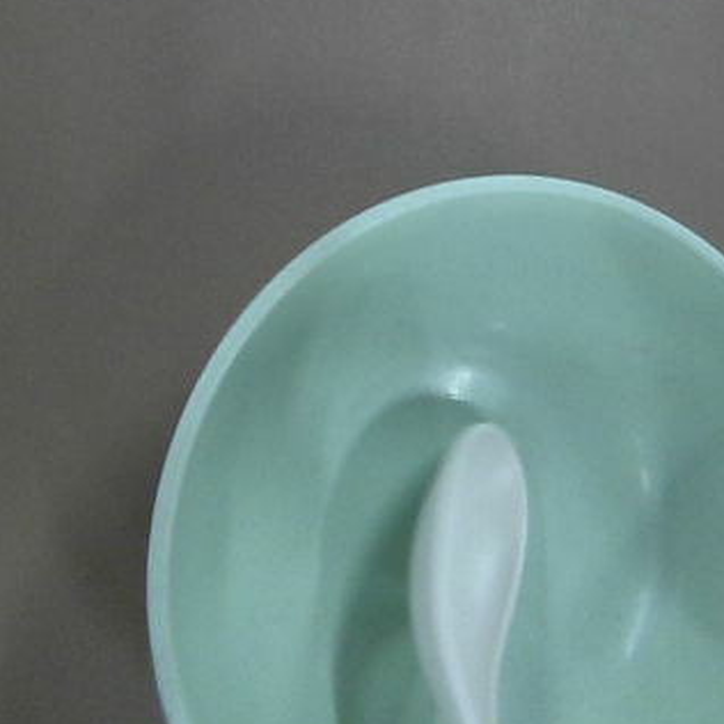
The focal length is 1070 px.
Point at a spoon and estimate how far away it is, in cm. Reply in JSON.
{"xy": [470, 521], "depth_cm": 21.4}
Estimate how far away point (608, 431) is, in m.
0.239
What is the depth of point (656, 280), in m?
0.216
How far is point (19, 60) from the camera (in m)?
0.225
